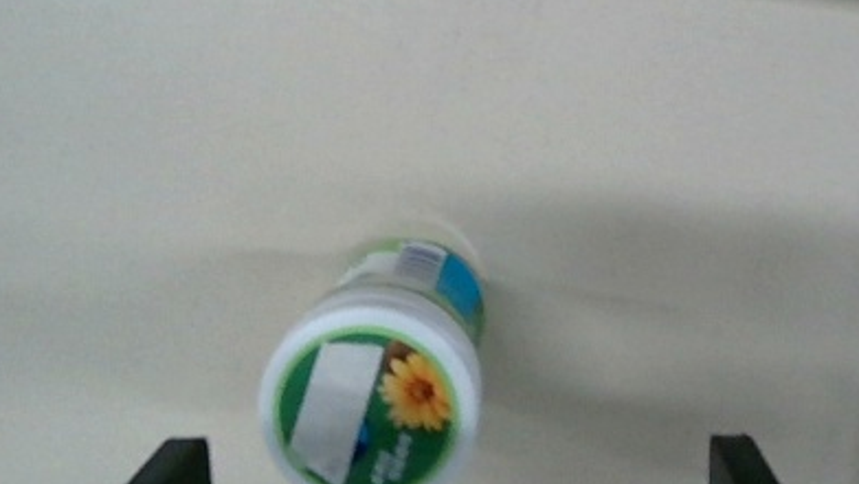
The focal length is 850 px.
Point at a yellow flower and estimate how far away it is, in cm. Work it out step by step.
Location: (411, 386)
Endpoints: (399, 358), (431, 431)
Size in pixels = sqrt((431 - 399)^2 + (431 - 358)^2) = 80 px
Physical size ≈ 2.0 cm
Distance = focal length * physical size / size in pixels = 850 * 2.0 / 80 = 21.2 cm
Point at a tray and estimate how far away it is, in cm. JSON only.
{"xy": [119, 111], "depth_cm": 28.4}
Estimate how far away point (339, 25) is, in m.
0.281
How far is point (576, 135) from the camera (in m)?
0.285
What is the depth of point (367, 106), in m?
0.284
